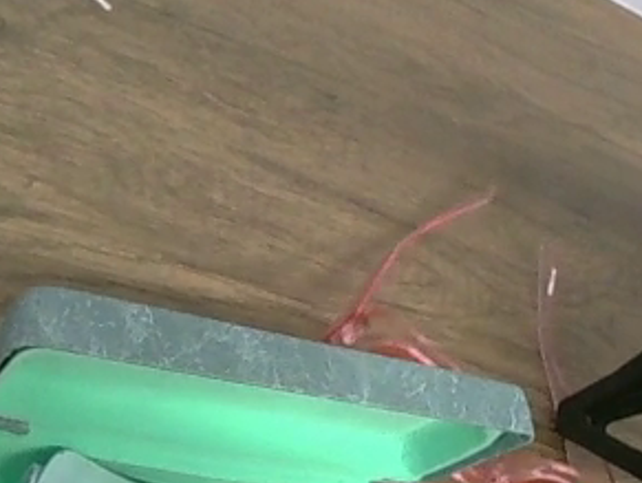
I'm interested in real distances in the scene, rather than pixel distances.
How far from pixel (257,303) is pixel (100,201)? Roughly 2.9 in
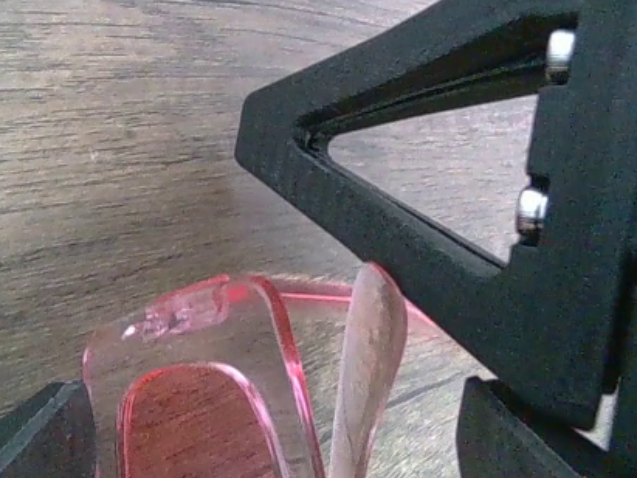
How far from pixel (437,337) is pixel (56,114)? Roughly 4.3 in
